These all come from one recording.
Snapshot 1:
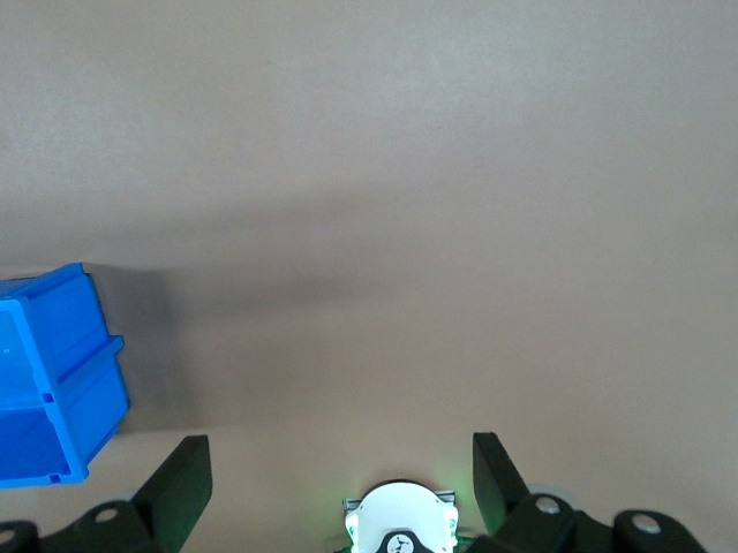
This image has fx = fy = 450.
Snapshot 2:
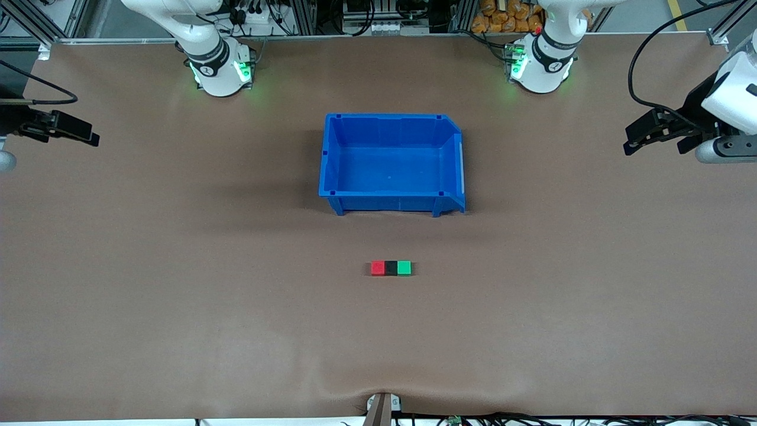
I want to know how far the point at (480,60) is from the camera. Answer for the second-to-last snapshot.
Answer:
Approx. 53.0 centimetres
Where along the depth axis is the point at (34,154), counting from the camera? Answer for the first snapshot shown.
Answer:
Approx. 57.5 centimetres
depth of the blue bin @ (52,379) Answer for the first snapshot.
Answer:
Approx. 51.5 centimetres
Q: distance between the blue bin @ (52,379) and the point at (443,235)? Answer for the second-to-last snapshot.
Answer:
Approx. 50.7 centimetres
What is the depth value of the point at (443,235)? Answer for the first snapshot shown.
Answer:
Approx. 59.9 centimetres
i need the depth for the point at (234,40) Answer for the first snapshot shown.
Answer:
Approx. 52.9 centimetres
